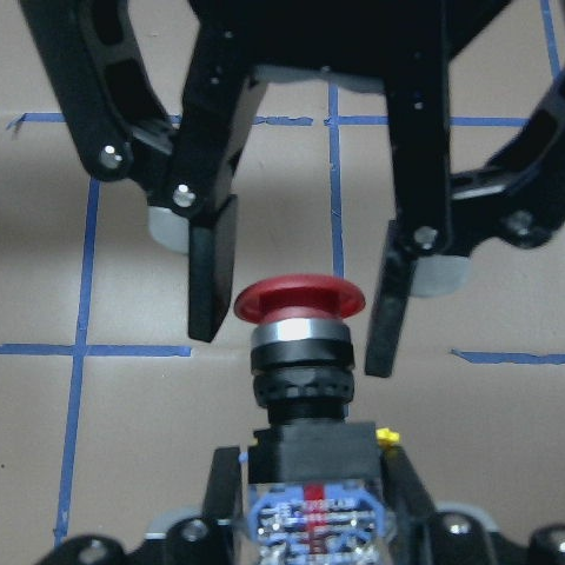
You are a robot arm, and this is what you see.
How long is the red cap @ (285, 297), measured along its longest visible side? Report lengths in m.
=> 0.040m
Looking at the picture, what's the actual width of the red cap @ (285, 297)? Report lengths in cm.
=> 1.3cm
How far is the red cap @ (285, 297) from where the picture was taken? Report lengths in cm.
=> 16.9cm
